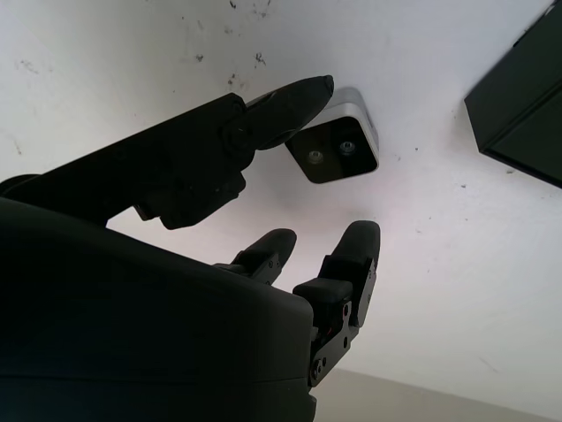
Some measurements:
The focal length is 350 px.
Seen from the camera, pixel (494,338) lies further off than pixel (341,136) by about 21.7 cm.
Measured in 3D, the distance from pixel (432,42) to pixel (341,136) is 5.5 cm.
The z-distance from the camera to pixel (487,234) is 23.8 cm.
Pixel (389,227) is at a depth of 25.2 cm.
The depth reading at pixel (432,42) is 14.5 cm.
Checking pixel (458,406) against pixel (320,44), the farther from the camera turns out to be pixel (458,406).
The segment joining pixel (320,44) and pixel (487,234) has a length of 17.7 cm.
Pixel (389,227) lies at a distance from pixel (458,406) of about 54.6 cm.
